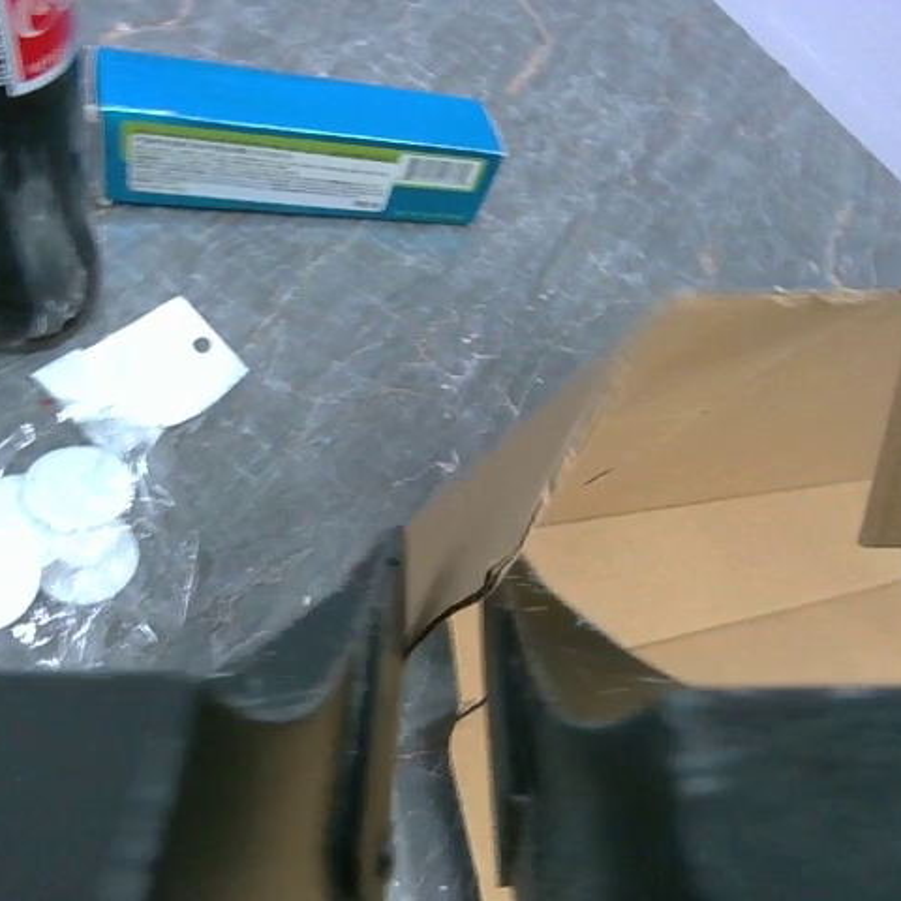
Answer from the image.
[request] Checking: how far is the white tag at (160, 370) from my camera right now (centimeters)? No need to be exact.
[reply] 30 centimeters.
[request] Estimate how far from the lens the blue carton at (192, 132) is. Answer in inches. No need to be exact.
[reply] 12 inches.
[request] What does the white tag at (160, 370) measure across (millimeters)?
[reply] 65 millimeters.
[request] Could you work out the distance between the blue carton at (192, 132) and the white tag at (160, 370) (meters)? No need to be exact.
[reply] 0.10 meters.
